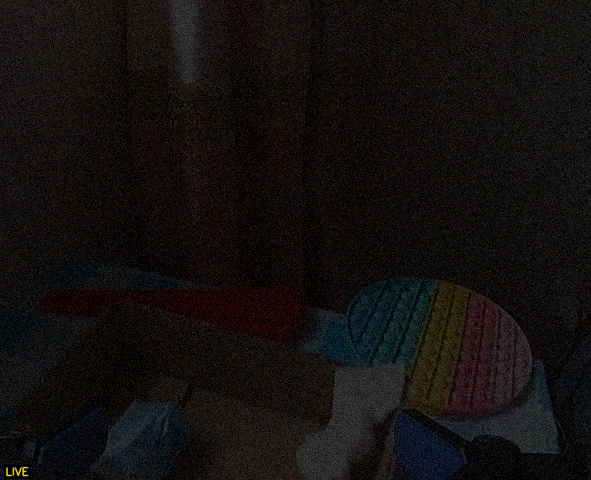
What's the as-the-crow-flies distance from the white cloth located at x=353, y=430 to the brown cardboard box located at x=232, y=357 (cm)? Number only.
10.9

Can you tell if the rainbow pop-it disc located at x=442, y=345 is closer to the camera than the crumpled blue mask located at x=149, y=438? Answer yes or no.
no

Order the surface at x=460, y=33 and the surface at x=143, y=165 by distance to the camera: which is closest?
surface at x=143, y=165

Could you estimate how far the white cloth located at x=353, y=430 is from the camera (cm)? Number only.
25.1

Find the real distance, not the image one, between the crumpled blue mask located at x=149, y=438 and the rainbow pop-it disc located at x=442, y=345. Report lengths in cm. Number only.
28.4

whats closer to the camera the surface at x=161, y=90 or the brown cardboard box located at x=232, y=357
brown cardboard box located at x=232, y=357

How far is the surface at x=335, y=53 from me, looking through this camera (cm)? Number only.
68.5

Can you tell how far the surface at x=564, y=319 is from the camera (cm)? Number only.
99.7

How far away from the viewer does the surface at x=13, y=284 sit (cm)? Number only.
42.5

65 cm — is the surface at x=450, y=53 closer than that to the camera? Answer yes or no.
no

